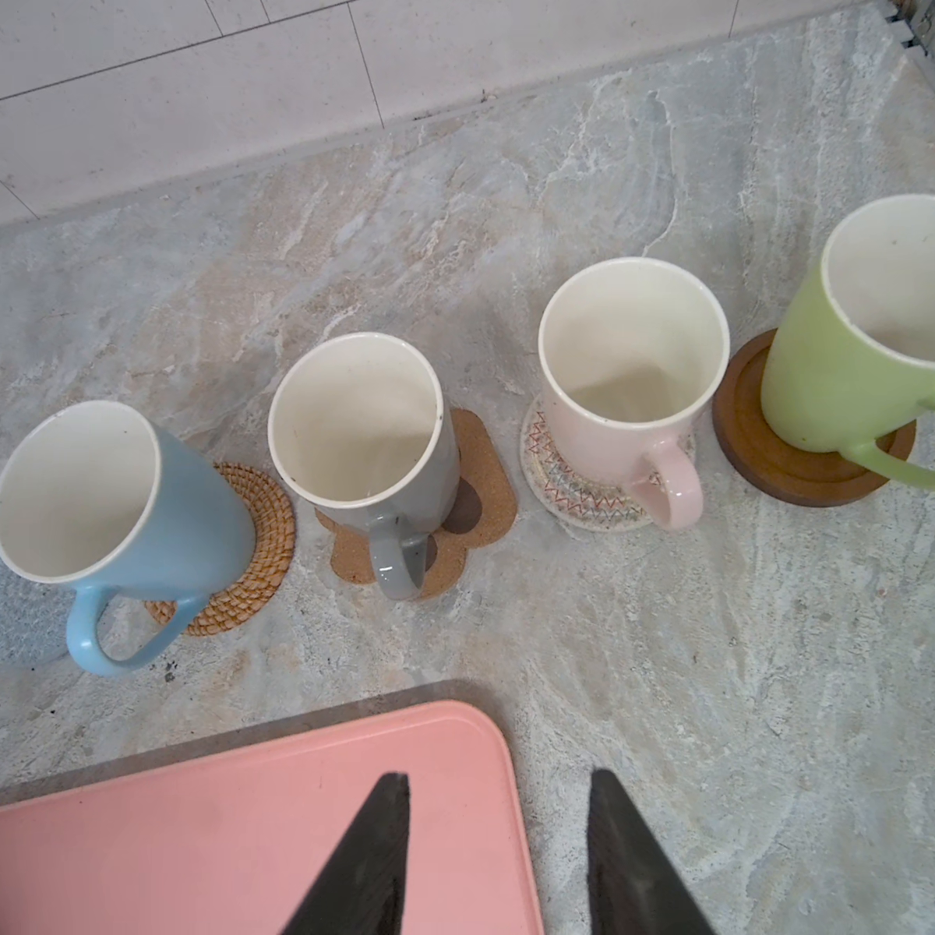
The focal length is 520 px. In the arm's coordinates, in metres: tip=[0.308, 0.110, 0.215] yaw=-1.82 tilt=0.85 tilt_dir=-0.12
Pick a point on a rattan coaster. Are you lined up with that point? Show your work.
Rattan coaster: pixel (266, 552)
Spot straight below the gripper: (547, 745)
Offset right in the picture ~ -0.175 m
Offset up in the picture ~ 0.102 m
Picture right, in the arm's axes = (cos(yaw), sin(yaw)) = (cos(-1.82), sin(-1.82)) = (-0.247, -0.969)
Picture up, in the arm's axes = (-sin(yaw), cos(yaw)) = (0.969, -0.247)
Move = offset right * picture right + offset up * picture up = -0.175 * (-0.247, -0.969) + 0.102 * (0.969, -0.247) = (0.142, 0.144) m
Target = tip + move = (0.308, 0.110) + (0.142, 0.144) = (0.450, 0.254) m
Distance to move = sqrt(0.142**2 + 0.144**2) = 0.202 m
Lined up (within 0.02 m)? 0.202 >= 0.02, so no
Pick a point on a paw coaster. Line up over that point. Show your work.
Paw coaster: pixel (478, 502)
Spot straight below the gripper: (547, 745)
Offset right in the picture ~ -0.039 m
Offset up in the picture ~ 0.128 m
Picture right, in the arm's axes = (cos(yaw), sin(yaw)) = (cos(-1.82), sin(-1.82)) = (-0.247, -0.969)
Picture up, in the arm's axes = (-sin(yaw), cos(yaw)) = (0.969, -0.247)
Move = offset right * picture right + offset up * picture up = -0.039 * (-0.247, -0.969) + 0.128 * (0.969, -0.247) = (0.134, 0.006) m
Target = tip + move = (0.308, 0.110) + (0.134, 0.006) = (0.442, 0.116) m
Distance to move = sqrt(0.134**2 + 0.006**2) = 0.134 m
Lined up already (within 0.02 m)? 0.134 >= 0.02, so no
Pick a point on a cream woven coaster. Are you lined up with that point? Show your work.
Cream woven coaster: pixel (581, 502)
Spot straight below the gripper: (547, 745)
Offset right in the picture ~ 0.025 m
Offset up in the picture ~ 0.126 m
Picture right, in the arm's axes = (cos(yaw), sin(yaw)) = (cos(-1.82), sin(-1.82)) = (-0.247, -0.969)
Picture up, in the arm's axes = (-sin(yaw), cos(yaw)) = (0.969, -0.247)
Move = offset right * picture right + offset up * picture up = 0.025 * (-0.247, -0.969) + 0.126 * (0.969, -0.247) = (0.116, -0.055) m
Target = tip + move = (0.308, 0.110) + (0.116, -0.055) = (0.424, 0.055) m
Distance to move = sqrt(0.116**2 + (-0.055)**2) = 0.128 m
Lined up (within 0.02 m)? 0.128 >= 0.02, so no
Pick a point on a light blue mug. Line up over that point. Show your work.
Light blue mug: pixel (112, 492)
Spot straight below the gripper: (547, 745)
Offset right in the picture ~ -0.228 m
Offset up in the picture ~ 0.116 m
Picture right, in the arm's axes = (cos(yaw), sin(yaw)) = (cos(-1.82), sin(-1.82)) = (-0.247, -0.969)
Picture up, in the arm's axes = (-sin(yaw), cos(yaw)) = (0.969, -0.247)
Move = offset right * picture right + offset up * picture up = -0.228 * (-0.247, -0.969) + 0.116 * (0.969, -0.247) = (0.169, 0.192) m
Target = tip + move = (0.308, 0.110) + (0.169, 0.192) = (0.477, 0.302) m
Distance to move = sqrt(0.169**2 + 0.192**2) = 0.256 m
Lined up already (within 0.02 m)? 0.256 >= 0.02, so no
